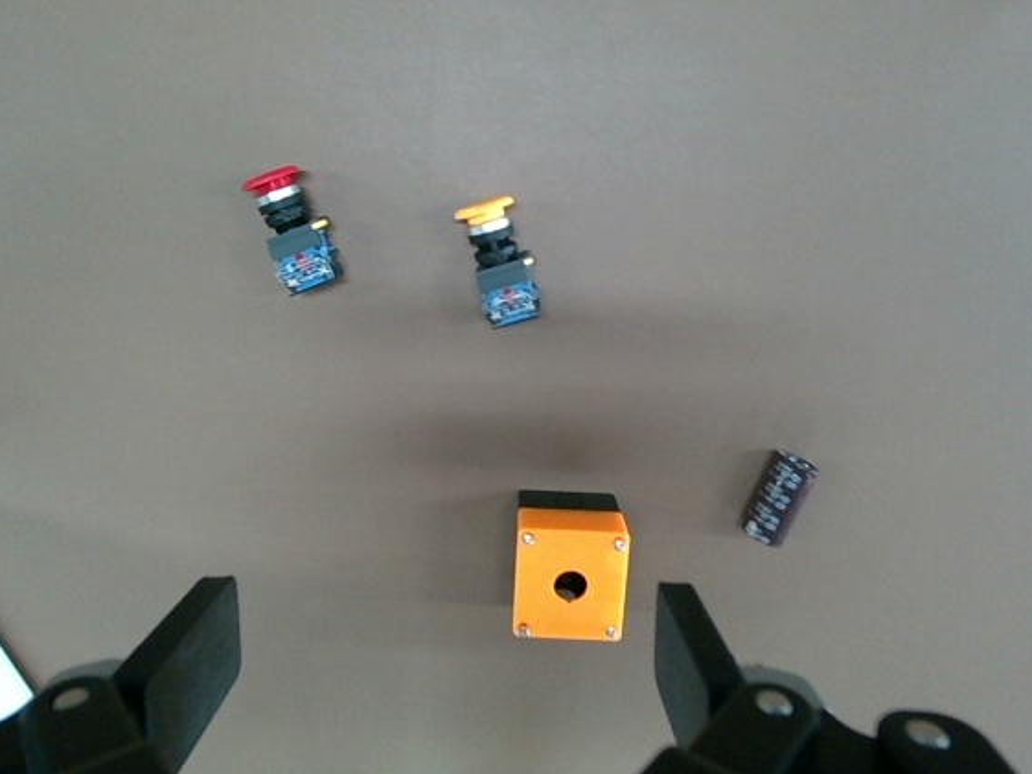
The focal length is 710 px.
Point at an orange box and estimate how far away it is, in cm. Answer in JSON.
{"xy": [573, 550], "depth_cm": 45.8}
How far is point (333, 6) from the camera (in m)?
0.447
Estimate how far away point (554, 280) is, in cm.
48.2
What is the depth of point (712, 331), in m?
0.487
